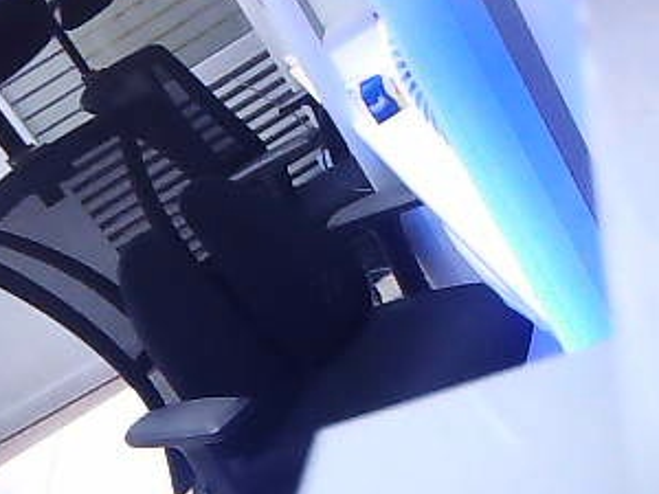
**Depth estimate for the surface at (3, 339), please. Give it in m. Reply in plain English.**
It's 3.14 m away.

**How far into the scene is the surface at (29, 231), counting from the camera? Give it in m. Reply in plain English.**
The camera is 1.48 m from the surface at (29, 231).

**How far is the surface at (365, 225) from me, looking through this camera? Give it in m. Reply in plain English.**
Somewhere near 1.52 m.

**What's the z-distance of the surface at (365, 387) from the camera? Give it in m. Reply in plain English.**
Roughly 1.46 m.

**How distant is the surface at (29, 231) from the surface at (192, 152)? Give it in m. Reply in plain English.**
About 0.36 m.

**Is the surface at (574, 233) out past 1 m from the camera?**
No.

